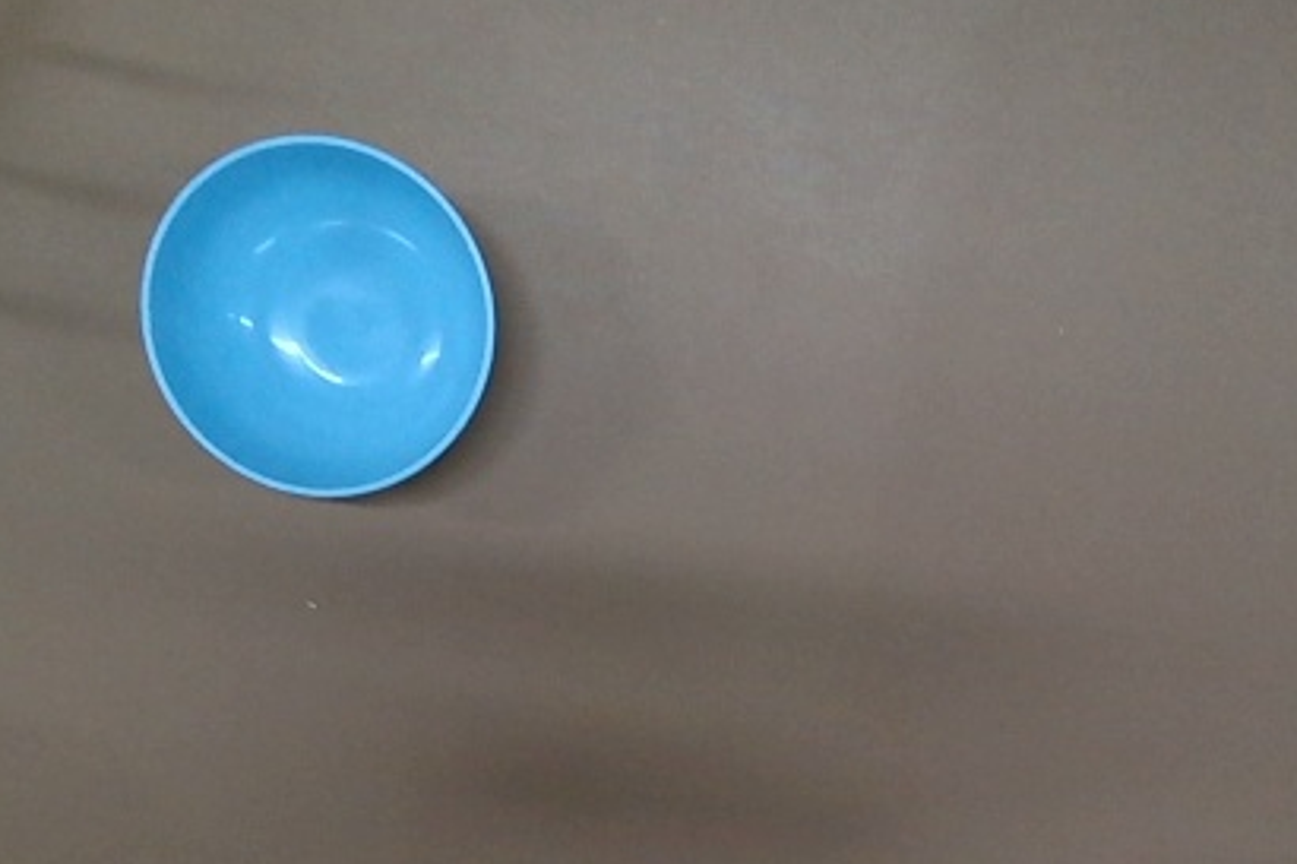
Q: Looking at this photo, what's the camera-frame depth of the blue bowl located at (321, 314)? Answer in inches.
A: ~19.8 inches
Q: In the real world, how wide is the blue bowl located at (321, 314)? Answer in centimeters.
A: ~13.5 centimeters
